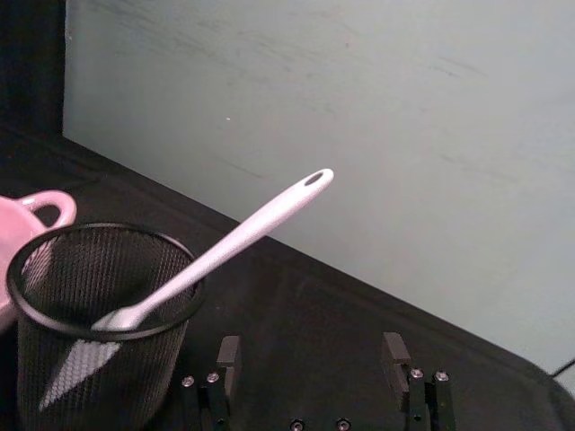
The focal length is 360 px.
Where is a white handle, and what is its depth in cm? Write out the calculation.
Location: (294, 197)
Opposite edges: (140, 311), (332, 170)
Size in pixels = sqrt((332 - 140)^2 + (311 - 170)^2) = 238 px
Actual size: about 13.0 cm
Distance = focal length * actual size / size in pixels = 360 * 13.0 / 238 = 19.7 cm
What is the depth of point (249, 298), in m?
0.35
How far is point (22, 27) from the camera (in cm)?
71.9
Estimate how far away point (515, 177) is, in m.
0.63
